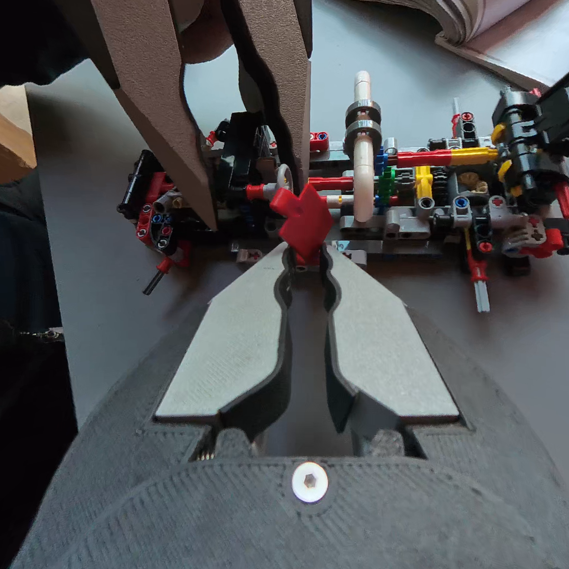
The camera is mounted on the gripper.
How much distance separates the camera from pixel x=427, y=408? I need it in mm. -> approx. 64 mm
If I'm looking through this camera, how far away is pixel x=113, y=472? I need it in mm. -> approx. 58 mm
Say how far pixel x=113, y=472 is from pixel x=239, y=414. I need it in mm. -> approx. 24 mm
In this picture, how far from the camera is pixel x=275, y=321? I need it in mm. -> approx. 90 mm
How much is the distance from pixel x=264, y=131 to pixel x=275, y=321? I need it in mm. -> approx. 118 mm
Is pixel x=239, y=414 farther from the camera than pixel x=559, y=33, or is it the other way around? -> pixel x=559, y=33
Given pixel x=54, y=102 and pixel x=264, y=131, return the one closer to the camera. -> pixel x=264, y=131
